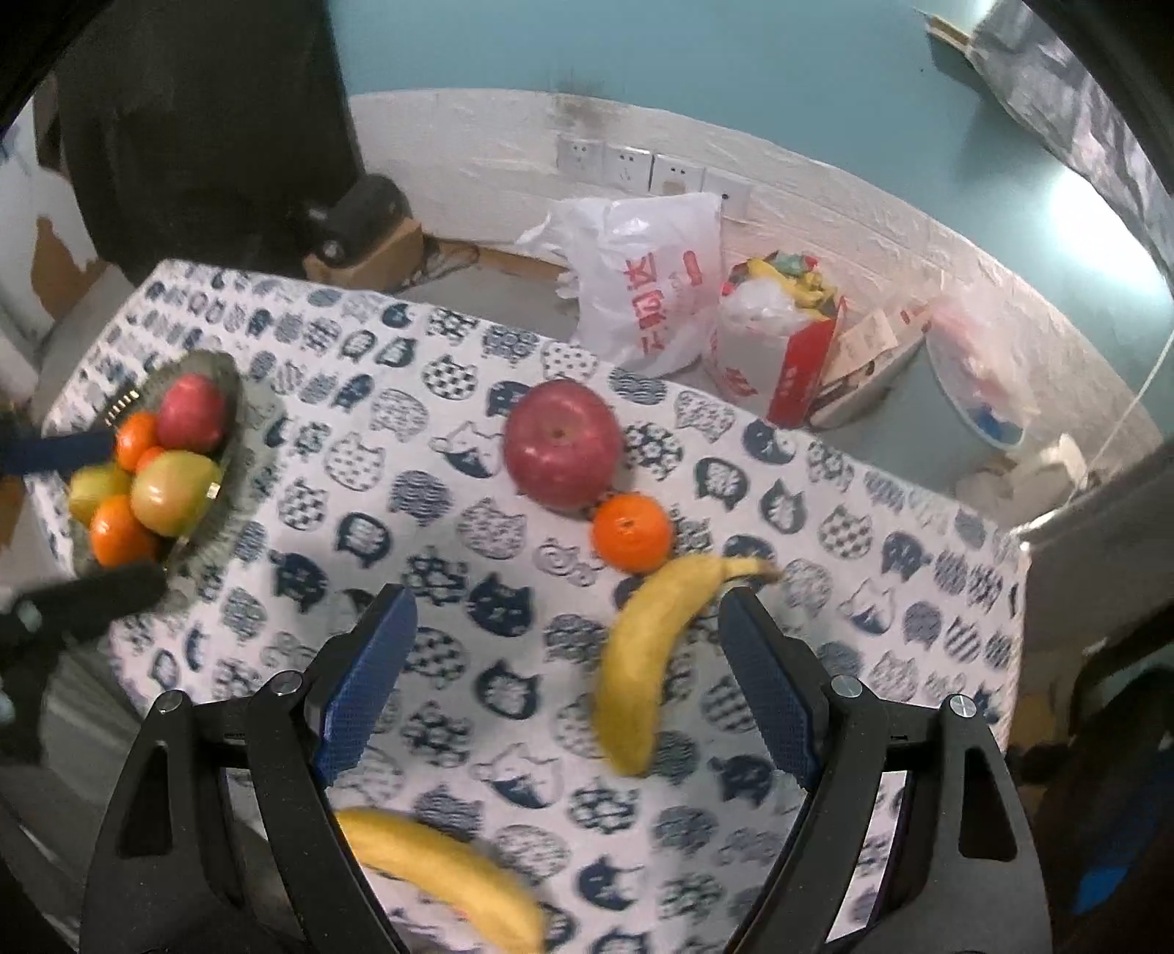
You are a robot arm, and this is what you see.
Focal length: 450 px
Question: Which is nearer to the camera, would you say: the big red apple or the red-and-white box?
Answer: The big red apple is closer to the camera.

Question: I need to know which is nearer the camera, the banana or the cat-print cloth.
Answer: It looks like the banana is nearer.

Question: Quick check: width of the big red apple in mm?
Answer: Looks like 70 millimeters.

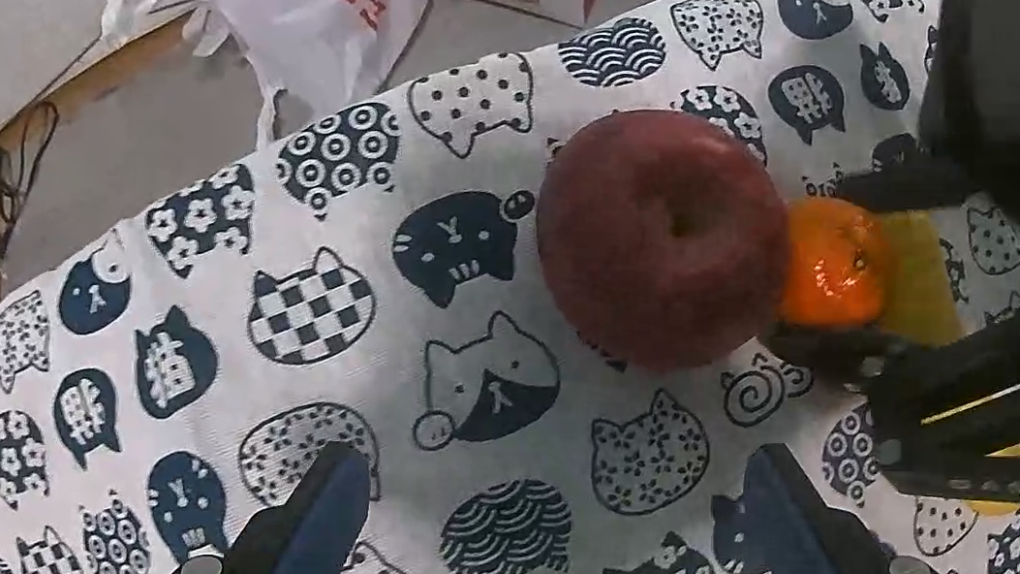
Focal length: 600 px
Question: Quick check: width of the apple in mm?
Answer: Looks like 66 millimeters.

